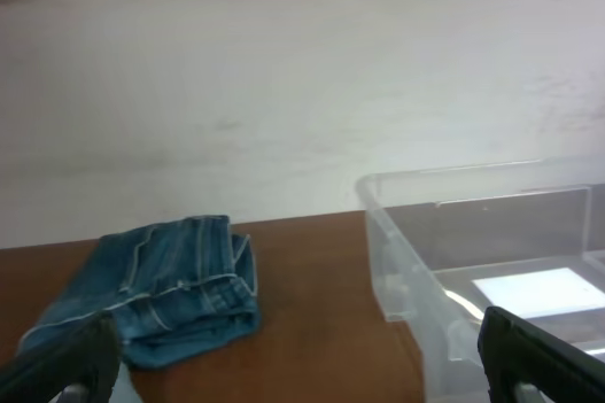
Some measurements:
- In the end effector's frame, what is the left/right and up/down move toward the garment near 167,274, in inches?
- Left: 5.6 in; down: 7.0 in.
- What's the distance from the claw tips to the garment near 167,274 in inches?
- Approx. 13.3 in.
